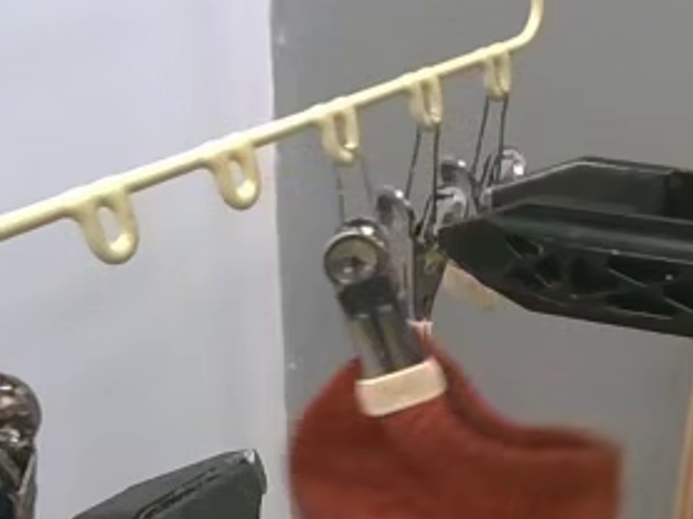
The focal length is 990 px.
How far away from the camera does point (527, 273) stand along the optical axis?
21.7 cm

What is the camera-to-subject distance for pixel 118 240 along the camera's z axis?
19.9 cm

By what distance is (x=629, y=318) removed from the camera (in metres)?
0.210

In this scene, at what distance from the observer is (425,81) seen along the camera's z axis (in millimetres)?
233

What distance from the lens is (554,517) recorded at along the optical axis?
0.220 m

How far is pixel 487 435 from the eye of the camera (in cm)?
22.0

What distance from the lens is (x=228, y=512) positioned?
0.329 ft

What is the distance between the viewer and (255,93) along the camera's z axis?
3.445ft

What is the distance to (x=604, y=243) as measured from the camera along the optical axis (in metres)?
0.203
